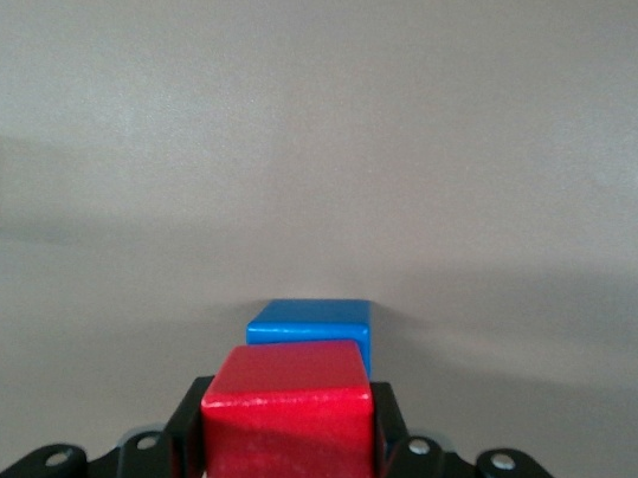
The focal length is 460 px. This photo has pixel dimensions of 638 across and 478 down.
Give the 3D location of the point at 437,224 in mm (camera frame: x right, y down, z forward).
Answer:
(57, -7, 220)

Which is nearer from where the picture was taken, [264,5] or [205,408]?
[205,408]

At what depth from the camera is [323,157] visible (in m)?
0.224

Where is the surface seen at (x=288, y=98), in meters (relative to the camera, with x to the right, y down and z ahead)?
(-0.015, -0.069, 0.224)

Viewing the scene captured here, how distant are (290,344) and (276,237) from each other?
0.071 m

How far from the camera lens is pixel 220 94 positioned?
0.228 m

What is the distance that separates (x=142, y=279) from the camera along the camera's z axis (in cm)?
24.0

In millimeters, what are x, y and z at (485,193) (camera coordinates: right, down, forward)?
(80, -22, 216)

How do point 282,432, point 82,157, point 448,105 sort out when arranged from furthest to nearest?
point 82,157
point 448,105
point 282,432

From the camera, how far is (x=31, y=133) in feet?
0.792

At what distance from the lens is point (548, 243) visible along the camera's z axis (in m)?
0.215

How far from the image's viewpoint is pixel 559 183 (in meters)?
0.212

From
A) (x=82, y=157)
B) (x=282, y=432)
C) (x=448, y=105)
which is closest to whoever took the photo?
(x=282, y=432)

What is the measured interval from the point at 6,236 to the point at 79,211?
4.5 cm

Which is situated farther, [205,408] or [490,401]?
[490,401]

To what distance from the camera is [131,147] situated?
235 millimetres

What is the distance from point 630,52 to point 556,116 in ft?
0.138

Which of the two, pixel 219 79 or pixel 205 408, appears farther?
pixel 219 79

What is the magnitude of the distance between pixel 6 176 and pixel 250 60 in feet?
0.476

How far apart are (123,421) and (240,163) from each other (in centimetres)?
15.3

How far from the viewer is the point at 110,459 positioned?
117 millimetres

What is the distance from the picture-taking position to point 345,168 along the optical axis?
223 mm

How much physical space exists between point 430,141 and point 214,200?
0.361 ft
